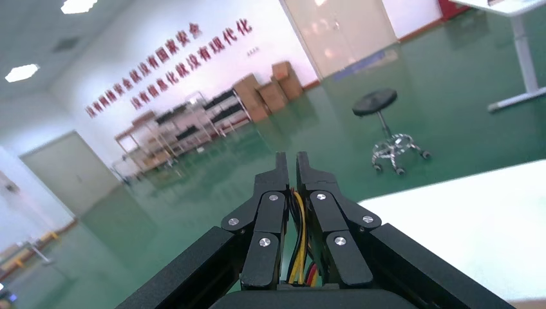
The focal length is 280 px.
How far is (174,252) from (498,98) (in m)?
3.319

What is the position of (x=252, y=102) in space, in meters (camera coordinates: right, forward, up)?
(-0.429, 5.838, 1.165)

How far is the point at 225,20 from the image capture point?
5.530m

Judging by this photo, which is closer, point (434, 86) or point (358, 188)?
point (358, 188)

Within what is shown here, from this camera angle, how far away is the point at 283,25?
5.391 meters

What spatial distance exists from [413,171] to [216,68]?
16.533ft

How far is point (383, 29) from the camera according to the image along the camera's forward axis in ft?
16.766

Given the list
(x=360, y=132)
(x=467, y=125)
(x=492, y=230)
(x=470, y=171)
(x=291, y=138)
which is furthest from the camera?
(x=291, y=138)

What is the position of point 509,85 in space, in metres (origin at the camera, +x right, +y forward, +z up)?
(1.922, 2.260, 0.587)

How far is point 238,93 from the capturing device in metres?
5.850

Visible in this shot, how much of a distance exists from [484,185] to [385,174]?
1.379 metres

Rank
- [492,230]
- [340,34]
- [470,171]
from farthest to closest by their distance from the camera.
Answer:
1. [340,34]
2. [470,171]
3. [492,230]

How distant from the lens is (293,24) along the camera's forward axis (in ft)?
17.603

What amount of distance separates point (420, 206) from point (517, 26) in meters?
1.777

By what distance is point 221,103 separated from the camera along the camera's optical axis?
20.428 ft

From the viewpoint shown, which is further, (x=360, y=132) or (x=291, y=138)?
(x=291, y=138)

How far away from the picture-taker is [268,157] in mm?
3907

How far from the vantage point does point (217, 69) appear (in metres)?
6.018

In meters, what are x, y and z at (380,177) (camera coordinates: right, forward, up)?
(0.816, 2.126, -0.147)

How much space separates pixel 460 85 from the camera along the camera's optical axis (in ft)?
8.812

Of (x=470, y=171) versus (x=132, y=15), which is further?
(x=132, y=15)

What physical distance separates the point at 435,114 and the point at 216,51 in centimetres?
464.9

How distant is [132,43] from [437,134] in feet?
20.655
